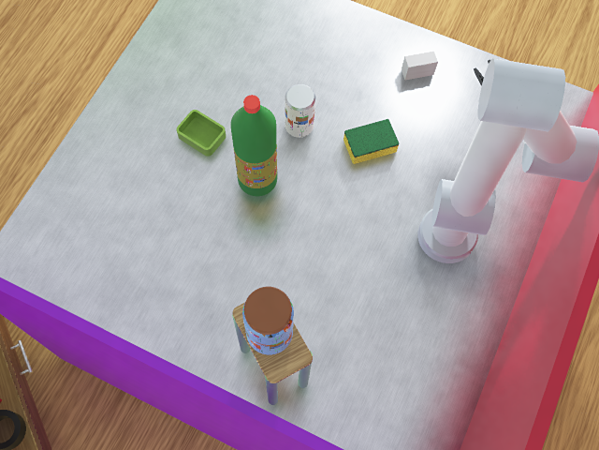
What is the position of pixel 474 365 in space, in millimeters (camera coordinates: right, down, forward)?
(347, 278, 1434)

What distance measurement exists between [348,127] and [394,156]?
0.411ft

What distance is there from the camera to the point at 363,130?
1591 mm

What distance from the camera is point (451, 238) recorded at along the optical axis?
1453 mm

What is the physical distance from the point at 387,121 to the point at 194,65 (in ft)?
1.580

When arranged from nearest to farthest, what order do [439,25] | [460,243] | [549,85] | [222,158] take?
[549,85]
[460,243]
[222,158]
[439,25]

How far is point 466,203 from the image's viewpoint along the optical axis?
1314mm

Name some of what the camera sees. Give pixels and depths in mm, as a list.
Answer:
- can (299, 111): 1517 mm
- bottle (255, 147): 1365 mm
- jar (269, 320): 1059 mm
- block (419, 65): 1646 mm

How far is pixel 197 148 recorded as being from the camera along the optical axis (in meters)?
1.595

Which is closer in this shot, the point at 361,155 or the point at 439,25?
the point at 361,155

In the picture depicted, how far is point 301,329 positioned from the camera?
1.454m

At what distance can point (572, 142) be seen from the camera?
119.9cm

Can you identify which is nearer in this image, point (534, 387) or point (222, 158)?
point (534, 387)

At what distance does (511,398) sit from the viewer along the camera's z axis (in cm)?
114.3

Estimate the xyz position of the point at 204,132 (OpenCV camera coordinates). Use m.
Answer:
(-0.216, -0.210, 1.623)

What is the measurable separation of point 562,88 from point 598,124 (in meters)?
0.481

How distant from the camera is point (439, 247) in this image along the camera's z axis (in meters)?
1.491

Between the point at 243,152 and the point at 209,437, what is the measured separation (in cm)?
104.0
